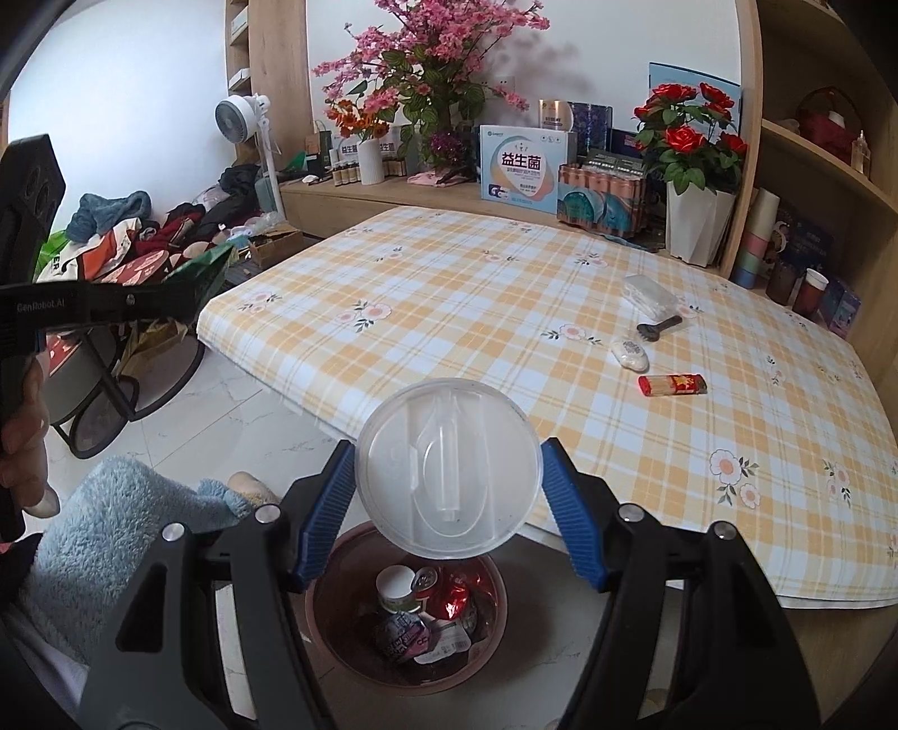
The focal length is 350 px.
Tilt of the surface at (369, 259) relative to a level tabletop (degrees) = 0 deg
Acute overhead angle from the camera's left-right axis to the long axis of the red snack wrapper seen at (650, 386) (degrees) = 3 deg
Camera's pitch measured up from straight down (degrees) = 49 deg
